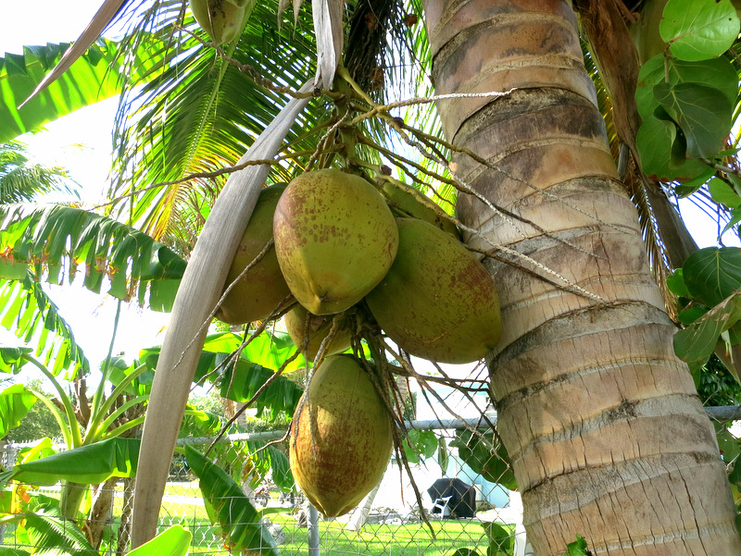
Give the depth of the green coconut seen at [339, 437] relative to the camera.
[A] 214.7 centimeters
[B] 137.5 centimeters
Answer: B
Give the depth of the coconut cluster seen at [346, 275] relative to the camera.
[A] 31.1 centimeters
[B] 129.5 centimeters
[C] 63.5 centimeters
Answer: B
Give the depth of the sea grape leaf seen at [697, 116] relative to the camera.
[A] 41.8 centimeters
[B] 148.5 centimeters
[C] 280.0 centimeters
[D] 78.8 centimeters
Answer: B
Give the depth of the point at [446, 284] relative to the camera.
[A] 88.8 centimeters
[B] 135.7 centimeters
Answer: B
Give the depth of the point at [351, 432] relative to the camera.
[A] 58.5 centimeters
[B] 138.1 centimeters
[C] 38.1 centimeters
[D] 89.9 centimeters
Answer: B
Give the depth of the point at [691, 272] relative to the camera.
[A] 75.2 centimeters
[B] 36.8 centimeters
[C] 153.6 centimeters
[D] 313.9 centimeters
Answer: C
